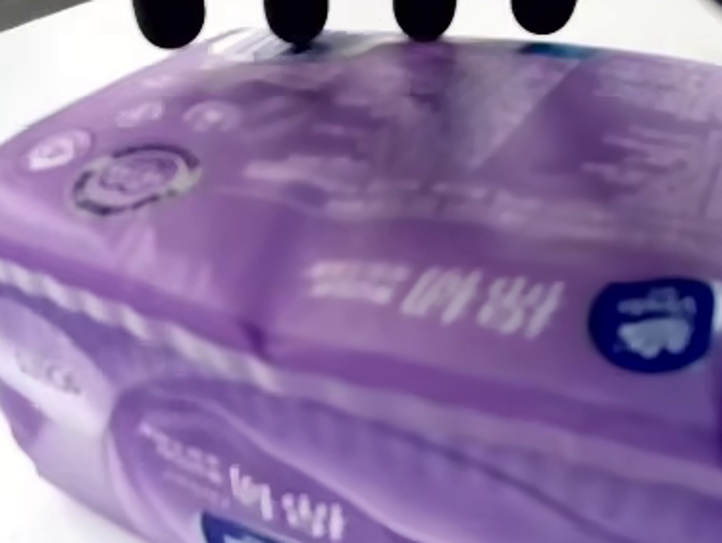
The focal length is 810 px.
[request] Compute the depth of the purple plastic-wrapped tissue pack at <368, 368> in camera coordinates. Round it.
[reply] Roughly 9 cm.
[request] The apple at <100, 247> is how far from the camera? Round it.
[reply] I can't see the apple here.
[request] Farther one, the surface at <253, 110> or the surface at <332, 495>?
[reply] The surface at <253, 110>.
